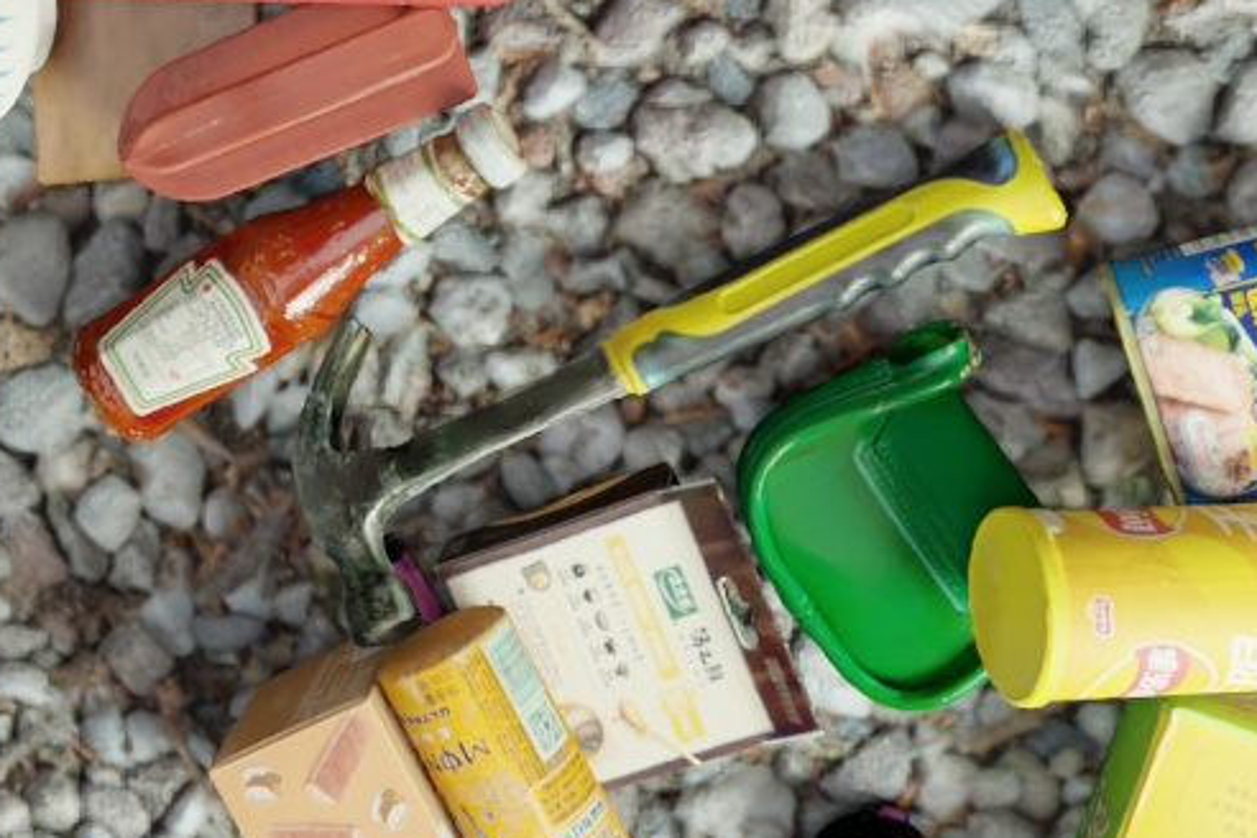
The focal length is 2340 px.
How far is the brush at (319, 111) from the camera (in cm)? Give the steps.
Edge pixels: (116, 155), (459, 22)
True span across the line of sight ≈ 14.7 cm
Apparent span = √((459 - 116)² + (155 - 22)²) = 368 px
Depth = focal length · true span / apparent span = 2340 · 14.7 / 368 = 93.5 cm
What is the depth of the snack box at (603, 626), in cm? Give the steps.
Edge pixels: (566, 496), (672, 769)
True span across the line of sight ≈ 12.0 cm
Apparent span = √((672 - 566)² + (769 - 496)²) = 293 px
Depth = focal length · true span / apparent span = 2340 · 12.0 / 293 = 95.8 cm
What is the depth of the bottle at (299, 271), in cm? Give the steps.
Edge pixels: (90, 402), (517, 136)
True span across the line of sight ≈ 20.6 cm
Apparent span = √((517 - 90)² + (402 - 136)²) = 503 px
Depth = focal length · true span / apparent span = 2340 · 20.6 / 503 = 95.8 cm
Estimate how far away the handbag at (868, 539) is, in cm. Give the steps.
Edge pixels: (833, 377), (966, 694)
True span across the line of sight ≈ 13.5 cm
Apparent span = √((966 - 833)² + (694 - 377)²) = 344 px
Depth = focal length · true span / apparent span = 2340 · 13.5 / 344 = 91.8 cm
